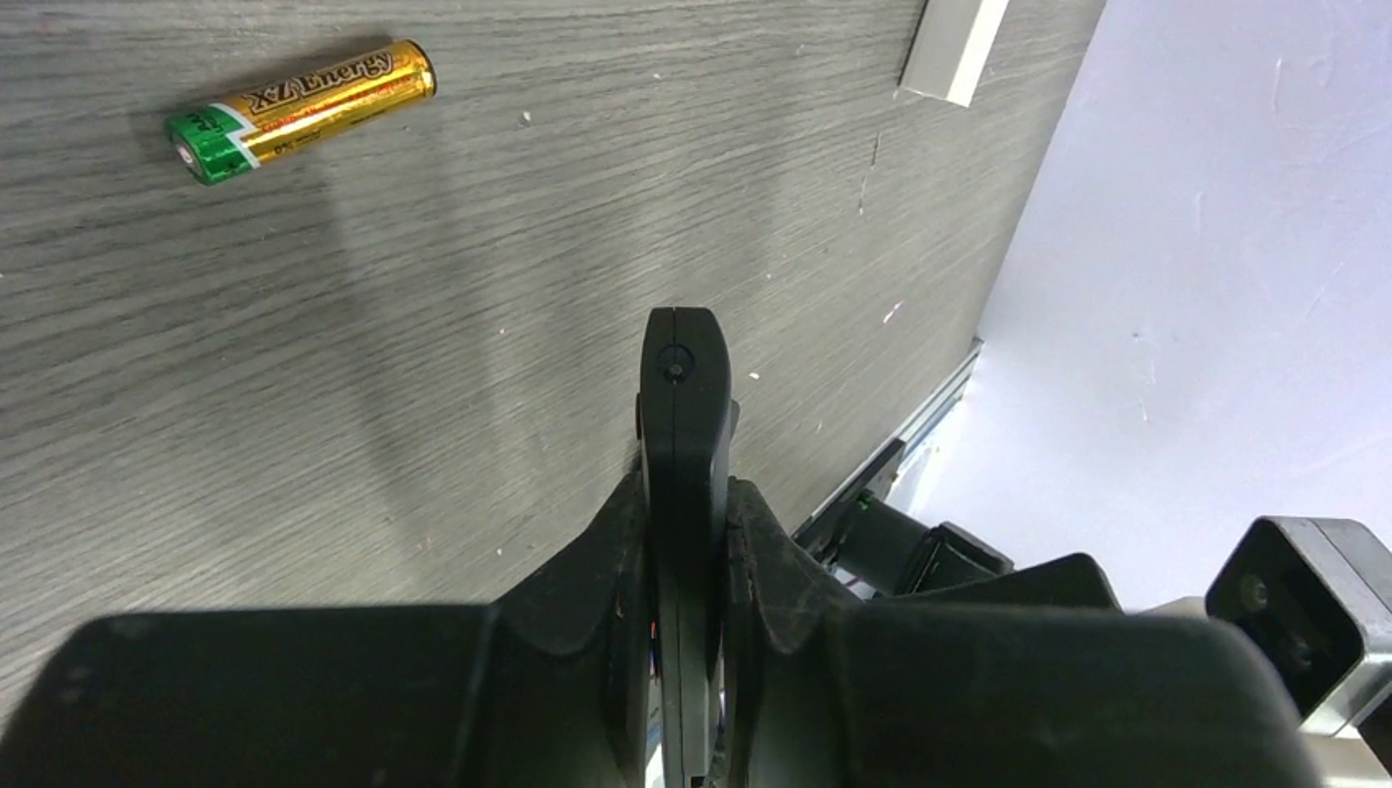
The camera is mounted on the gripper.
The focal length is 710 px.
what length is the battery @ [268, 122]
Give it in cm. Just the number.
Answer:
4.3
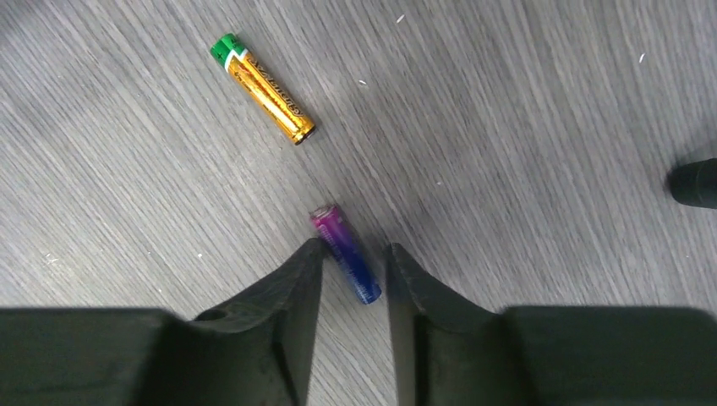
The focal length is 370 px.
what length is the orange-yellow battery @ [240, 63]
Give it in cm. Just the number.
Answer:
4.2
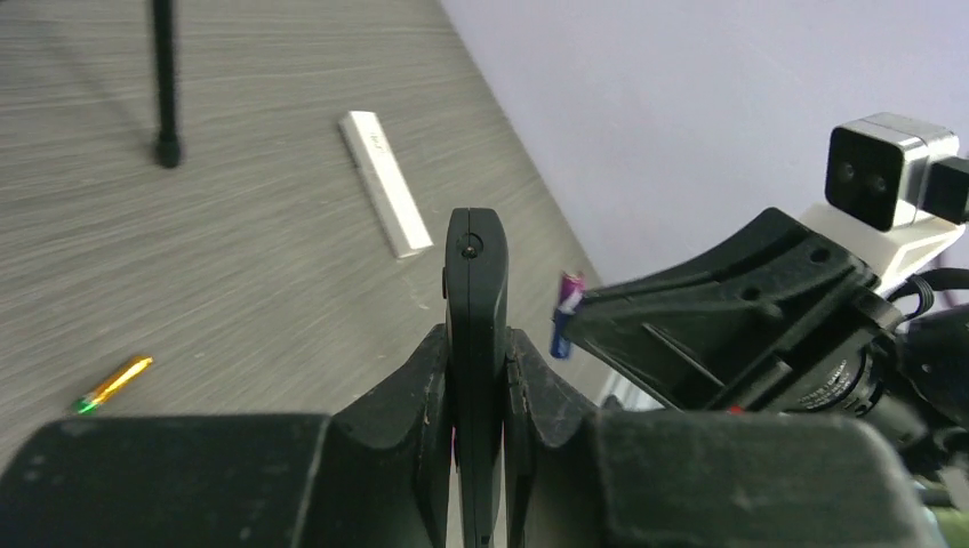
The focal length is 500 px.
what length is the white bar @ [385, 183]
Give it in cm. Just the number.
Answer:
15.5
